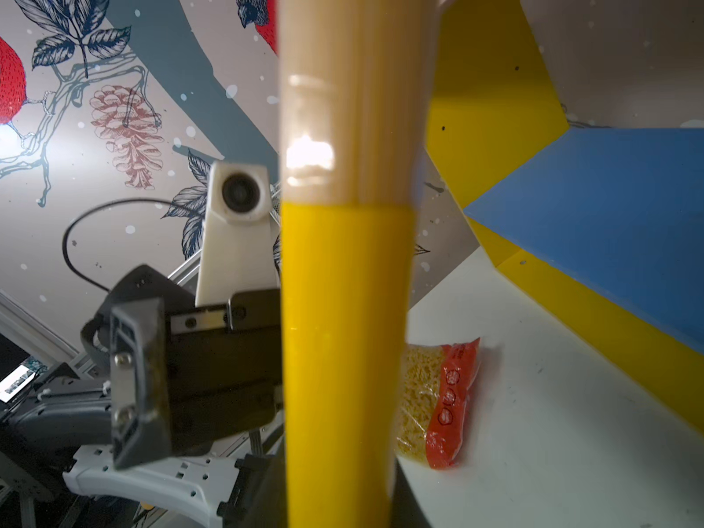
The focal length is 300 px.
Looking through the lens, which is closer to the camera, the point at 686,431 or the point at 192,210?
the point at 686,431

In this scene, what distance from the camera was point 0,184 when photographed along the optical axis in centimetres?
47.2

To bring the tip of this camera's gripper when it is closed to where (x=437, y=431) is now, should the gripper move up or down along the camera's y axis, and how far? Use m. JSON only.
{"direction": "down", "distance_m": 0.149}

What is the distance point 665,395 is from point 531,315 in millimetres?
170

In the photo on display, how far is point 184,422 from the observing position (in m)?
0.138

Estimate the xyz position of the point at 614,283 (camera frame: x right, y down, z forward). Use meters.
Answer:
(0.227, 0.015, 0.271)

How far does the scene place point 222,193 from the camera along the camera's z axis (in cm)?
16.6

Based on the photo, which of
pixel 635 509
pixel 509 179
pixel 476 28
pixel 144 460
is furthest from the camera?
pixel 509 179

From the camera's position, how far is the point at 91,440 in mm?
274

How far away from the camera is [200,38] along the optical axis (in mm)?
504

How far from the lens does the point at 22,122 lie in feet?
1.517

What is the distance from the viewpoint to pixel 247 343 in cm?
16.8

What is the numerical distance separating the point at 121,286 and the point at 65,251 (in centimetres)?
49.0

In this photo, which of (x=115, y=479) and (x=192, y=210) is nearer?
(x=115, y=479)

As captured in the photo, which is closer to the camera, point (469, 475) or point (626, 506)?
point (626, 506)

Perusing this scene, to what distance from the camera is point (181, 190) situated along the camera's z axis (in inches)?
21.72

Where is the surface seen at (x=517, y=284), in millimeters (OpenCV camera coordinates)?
(278, 31, 522)

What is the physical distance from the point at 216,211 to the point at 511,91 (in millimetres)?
493

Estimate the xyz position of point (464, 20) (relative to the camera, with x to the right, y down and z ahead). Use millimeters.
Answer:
(158, -323, 425)

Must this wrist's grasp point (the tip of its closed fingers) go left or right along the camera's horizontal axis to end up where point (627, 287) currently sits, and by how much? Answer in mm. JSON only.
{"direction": "right", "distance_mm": 236}

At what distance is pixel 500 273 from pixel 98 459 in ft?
2.103

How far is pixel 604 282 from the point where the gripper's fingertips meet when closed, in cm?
29.7

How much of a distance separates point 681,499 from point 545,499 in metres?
0.099

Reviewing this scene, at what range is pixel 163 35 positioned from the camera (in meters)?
0.489

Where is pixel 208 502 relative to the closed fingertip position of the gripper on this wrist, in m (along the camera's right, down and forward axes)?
(-0.154, 0.200, 0.230)

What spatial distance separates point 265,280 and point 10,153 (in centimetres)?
62.8

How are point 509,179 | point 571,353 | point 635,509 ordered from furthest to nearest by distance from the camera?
point 509,179
point 571,353
point 635,509
